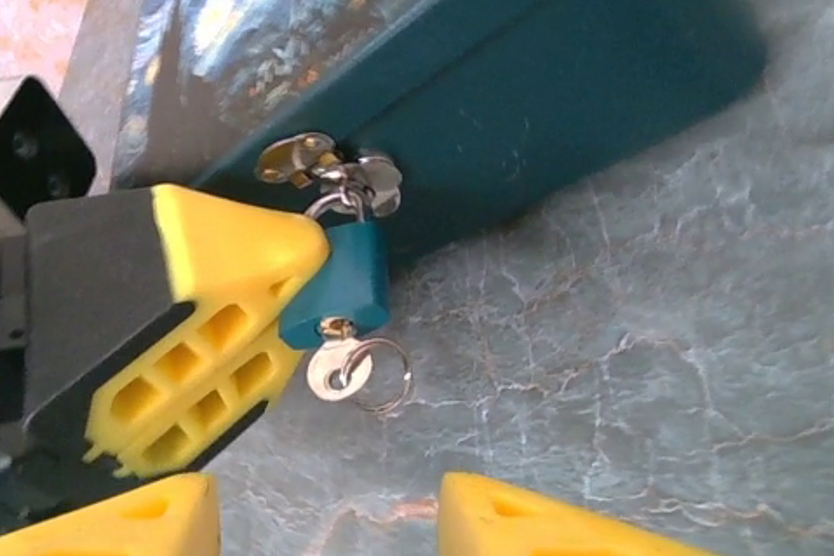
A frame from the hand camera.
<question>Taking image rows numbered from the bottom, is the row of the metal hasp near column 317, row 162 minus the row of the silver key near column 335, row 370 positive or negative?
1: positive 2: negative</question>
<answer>1</answer>
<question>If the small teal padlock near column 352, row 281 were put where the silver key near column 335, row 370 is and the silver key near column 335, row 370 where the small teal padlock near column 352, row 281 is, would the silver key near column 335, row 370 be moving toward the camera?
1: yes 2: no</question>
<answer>1</answer>
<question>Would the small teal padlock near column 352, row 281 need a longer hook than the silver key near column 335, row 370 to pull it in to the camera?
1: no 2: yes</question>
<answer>1</answer>
